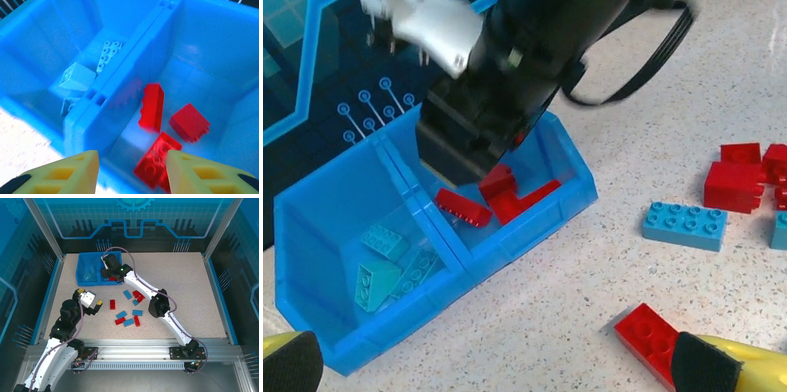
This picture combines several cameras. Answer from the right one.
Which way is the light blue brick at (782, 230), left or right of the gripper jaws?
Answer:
right
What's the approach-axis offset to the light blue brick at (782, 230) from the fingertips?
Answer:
about 18 centimetres
